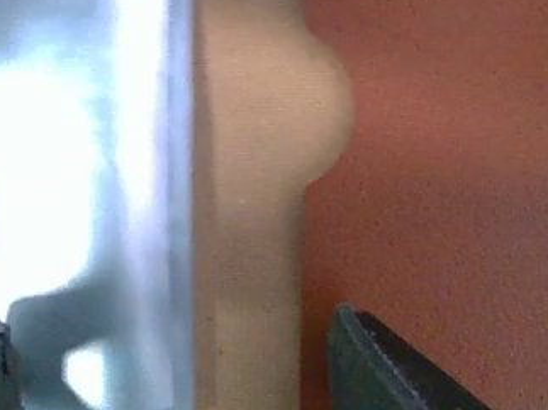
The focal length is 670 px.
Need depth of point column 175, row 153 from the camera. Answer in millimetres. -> 99
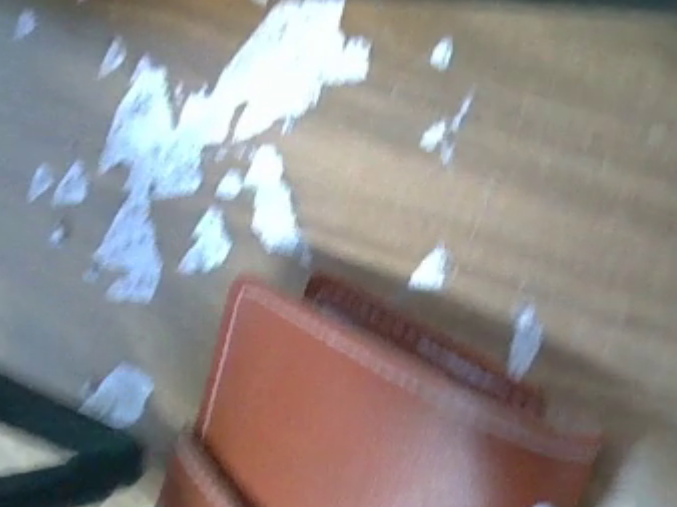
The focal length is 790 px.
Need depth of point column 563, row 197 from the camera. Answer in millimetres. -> 132
